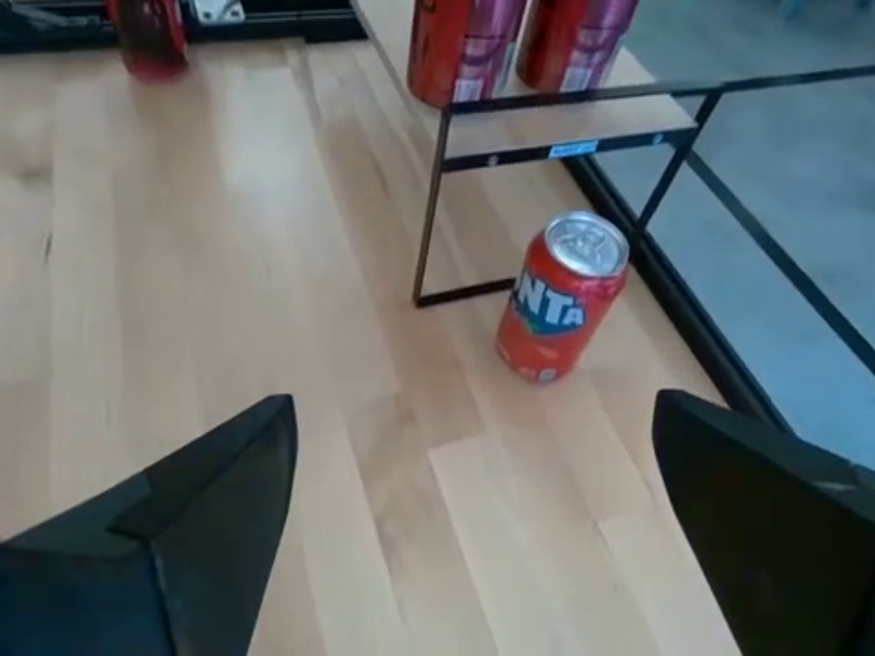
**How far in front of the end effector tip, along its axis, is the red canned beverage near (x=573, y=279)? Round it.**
25 centimetres

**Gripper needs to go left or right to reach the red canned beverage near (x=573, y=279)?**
right

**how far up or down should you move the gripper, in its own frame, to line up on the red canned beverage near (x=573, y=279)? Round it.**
down by 4 centimetres

